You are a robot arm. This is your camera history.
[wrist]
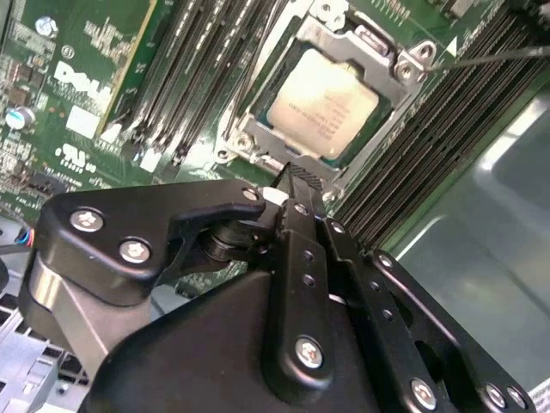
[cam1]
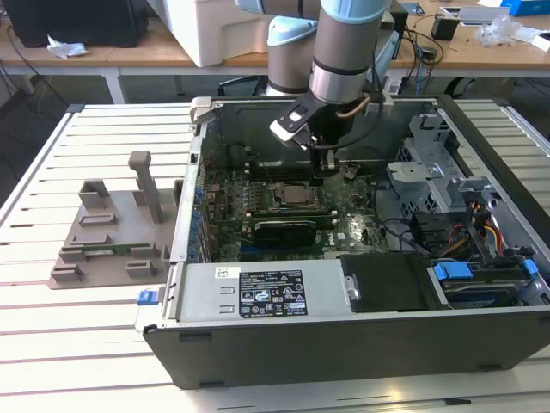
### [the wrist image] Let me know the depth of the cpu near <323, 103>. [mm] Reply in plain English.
161 millimetres.

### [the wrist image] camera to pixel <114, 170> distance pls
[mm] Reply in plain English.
180 millimetres, roughly.

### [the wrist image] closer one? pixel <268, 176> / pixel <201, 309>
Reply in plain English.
Pixel <201, 309> is closer.

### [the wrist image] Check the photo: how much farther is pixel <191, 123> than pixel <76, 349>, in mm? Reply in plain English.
I'd say 100 millimetres.

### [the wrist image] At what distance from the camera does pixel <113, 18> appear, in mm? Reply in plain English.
I'd say 147 millimetres.

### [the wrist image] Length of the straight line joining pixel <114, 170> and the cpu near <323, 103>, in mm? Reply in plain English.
It's about 113 millimetres.

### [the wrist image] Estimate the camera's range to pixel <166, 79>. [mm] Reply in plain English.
Somewhere near 157 millimetres.

